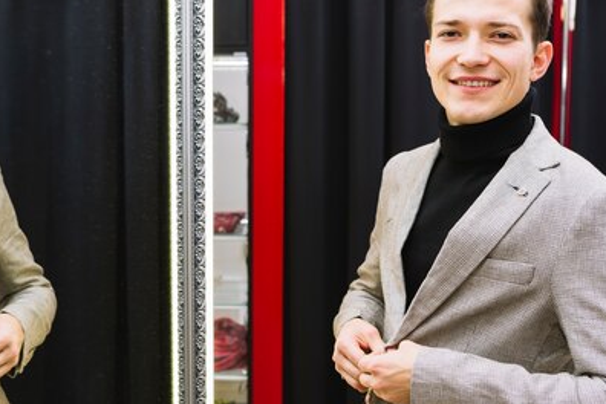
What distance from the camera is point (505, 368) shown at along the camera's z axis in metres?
1.23

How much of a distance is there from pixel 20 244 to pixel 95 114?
12.6 inches

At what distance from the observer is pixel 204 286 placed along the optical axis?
165 centimetres

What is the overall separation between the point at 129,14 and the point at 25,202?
0.44 meters

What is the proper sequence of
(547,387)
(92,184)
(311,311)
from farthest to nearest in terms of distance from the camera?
(311,311) → (92,184) → (547,387)

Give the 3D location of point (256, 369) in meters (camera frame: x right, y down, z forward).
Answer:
(-0.11, 0.40, 1.85)

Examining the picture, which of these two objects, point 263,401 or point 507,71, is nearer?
point 507,71

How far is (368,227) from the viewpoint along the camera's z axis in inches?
67.7

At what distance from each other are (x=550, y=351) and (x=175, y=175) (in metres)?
0.81

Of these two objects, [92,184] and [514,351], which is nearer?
[514,351]

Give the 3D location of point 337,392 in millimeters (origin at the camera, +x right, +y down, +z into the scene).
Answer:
(80, 443, 1806)

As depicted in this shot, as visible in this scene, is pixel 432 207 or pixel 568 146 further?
pixel 568 146

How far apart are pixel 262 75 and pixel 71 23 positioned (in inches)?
18.8

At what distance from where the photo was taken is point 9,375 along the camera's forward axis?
127cm

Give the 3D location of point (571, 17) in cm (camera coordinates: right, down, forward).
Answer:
(57, -39, 172)

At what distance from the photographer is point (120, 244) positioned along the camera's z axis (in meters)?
1.56

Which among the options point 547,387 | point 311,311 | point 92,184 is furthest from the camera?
point 311,311

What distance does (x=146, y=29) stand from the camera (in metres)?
1.58

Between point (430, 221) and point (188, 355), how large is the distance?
62 centimetres

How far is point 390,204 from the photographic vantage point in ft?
5.16

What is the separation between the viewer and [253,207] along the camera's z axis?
71.6 inches

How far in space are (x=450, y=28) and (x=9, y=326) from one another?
91 cm

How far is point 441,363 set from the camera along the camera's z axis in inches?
48.8
